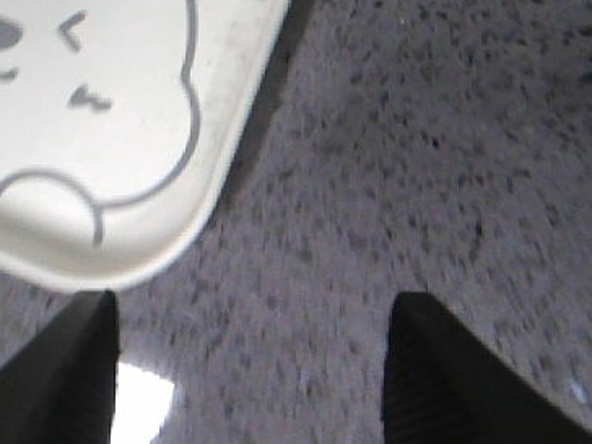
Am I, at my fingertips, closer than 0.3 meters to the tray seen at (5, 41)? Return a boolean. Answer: True
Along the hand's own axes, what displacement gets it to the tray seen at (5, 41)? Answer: 0.063 meters left / 0.023 meters up / 0.100 meters forward
